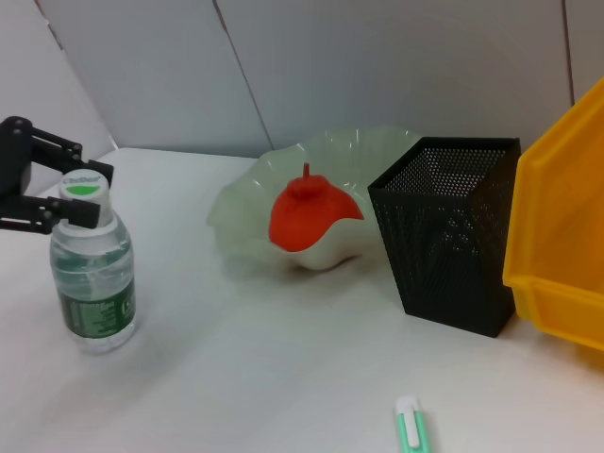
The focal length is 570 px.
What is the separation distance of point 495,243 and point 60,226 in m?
0.32

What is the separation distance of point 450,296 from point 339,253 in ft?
0.39

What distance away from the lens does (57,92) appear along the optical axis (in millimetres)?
953

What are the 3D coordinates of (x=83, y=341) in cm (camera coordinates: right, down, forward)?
(-19.7, 9.9, 50.6)

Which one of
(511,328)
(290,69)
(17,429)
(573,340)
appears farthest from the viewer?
(290,69)

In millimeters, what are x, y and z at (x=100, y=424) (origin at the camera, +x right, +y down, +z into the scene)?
(-154, 146, 429)

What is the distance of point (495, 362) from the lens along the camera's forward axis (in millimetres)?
357

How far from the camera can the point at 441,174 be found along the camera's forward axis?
40.9 cm

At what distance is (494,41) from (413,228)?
0.23 metres

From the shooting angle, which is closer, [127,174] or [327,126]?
[327,126]

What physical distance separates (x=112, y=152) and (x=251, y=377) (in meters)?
0.72

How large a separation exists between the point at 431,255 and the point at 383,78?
286 mm

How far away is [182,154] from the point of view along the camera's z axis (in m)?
0.89

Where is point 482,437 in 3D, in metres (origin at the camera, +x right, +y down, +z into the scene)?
(0.096, 0.115, 0.318)

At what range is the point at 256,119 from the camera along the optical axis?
76.0 centimetres

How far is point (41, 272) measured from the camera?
691mm

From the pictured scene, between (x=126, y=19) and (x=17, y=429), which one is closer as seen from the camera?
(x=17, y=429)

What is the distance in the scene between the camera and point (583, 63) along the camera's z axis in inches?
18.20

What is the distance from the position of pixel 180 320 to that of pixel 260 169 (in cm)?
18.1

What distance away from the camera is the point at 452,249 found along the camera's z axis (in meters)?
0.35

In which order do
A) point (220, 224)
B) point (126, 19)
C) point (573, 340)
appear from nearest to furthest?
1. point (573, 340)
2. point (220, 224)
3. point (126, 19)

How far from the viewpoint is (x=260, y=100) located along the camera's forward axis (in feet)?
2.41
